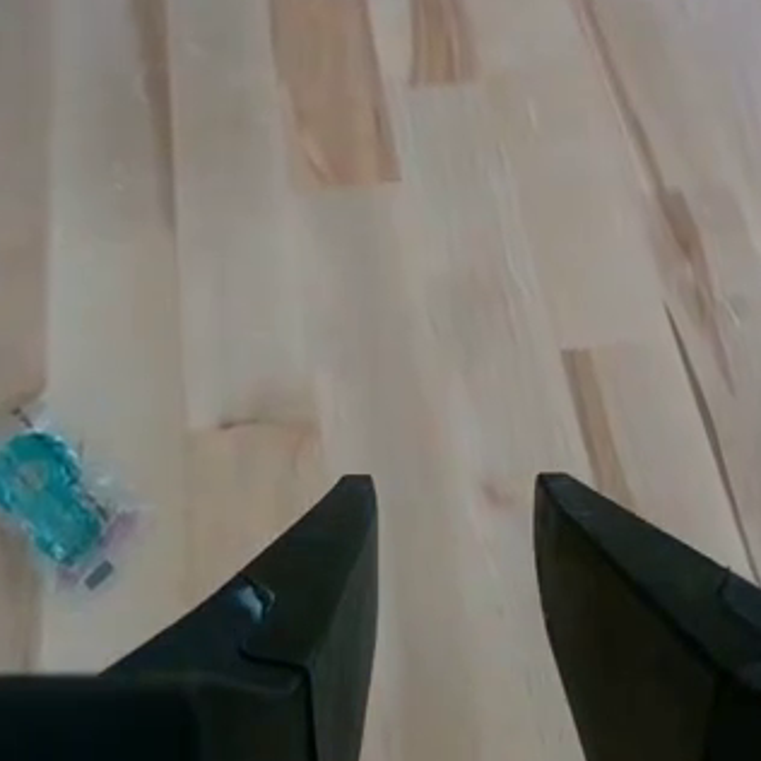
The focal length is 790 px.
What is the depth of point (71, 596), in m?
0.24
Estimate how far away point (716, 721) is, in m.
0.06
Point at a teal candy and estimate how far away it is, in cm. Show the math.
Position in the image: (37, 487)
Opposite edges: (8, 441), (91, 553)
Span in the image = sqrt((91 - 8)**2 + (553 - 441)**2) = 139 px
True span ~ 4.4 cm
Depth = focal length * true span / span in the image = 790 * 4.4 / 139 = 25.0 cm
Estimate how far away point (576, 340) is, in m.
0.28
